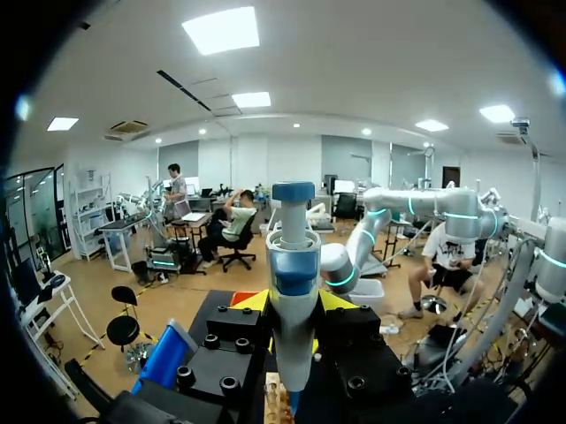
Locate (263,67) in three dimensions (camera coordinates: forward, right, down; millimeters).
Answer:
(1644, -328, -1803)

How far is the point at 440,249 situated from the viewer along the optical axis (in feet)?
4.431

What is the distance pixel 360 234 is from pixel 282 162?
486.1 centimetres

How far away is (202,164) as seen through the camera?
506.3cm

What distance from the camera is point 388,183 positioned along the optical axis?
18.398 feet

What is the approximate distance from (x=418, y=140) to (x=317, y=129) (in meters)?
2.978

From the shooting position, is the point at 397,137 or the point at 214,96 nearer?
the point at 214,96

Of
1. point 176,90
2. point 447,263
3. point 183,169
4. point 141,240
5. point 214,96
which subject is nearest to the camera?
point 447,263

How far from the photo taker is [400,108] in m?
2.512

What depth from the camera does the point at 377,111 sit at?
2.936 m

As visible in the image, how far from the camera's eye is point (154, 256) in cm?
217.7

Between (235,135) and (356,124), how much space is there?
3.349 meters

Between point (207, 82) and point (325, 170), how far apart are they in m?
4.196

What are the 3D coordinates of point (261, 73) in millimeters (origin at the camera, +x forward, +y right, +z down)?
(1788, -381, -1835)

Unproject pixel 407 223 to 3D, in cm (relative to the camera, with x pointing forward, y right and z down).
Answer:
(234.6, 166.1, 4.6)

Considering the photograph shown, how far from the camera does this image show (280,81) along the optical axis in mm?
2053

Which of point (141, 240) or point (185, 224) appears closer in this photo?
point (185, 224)

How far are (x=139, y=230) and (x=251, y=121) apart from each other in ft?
14.131

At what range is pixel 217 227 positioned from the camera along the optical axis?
9.119 ft

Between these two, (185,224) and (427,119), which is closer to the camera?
(185,224)

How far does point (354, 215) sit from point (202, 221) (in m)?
3.130

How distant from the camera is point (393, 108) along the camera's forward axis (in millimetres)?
2592

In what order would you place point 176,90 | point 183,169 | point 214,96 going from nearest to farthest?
point 176,90 → point 214,96 → point 183,169
